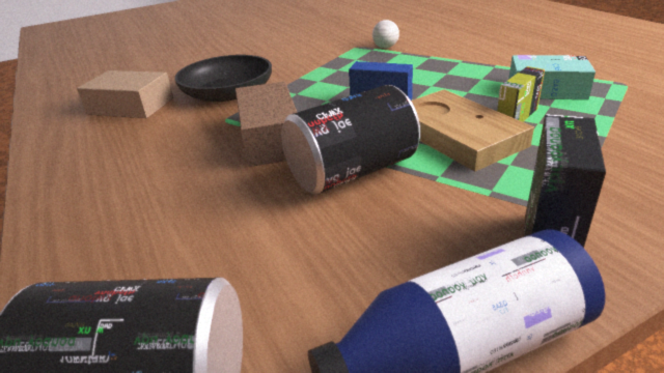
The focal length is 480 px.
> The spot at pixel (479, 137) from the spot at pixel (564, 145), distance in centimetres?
16
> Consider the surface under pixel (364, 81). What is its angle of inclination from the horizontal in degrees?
90
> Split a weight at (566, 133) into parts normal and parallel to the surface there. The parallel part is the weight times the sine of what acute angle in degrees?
0
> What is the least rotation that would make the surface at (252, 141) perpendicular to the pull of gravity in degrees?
90
